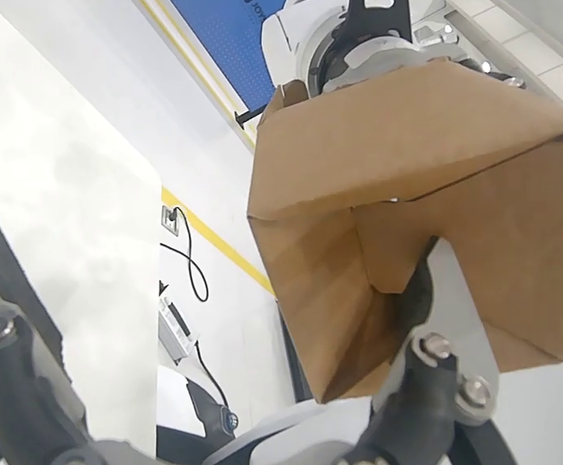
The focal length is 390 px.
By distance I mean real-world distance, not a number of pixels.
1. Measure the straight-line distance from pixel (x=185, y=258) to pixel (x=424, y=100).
About 173 cm
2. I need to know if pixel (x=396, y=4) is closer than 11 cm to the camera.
No
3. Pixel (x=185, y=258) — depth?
About 177 cm
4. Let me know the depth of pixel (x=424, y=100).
About 12 cm
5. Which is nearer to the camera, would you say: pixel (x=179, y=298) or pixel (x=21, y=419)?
Pixel (x=21, y=419)
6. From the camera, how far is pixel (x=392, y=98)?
About 13 cm
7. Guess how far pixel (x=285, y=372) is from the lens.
About 229 cm
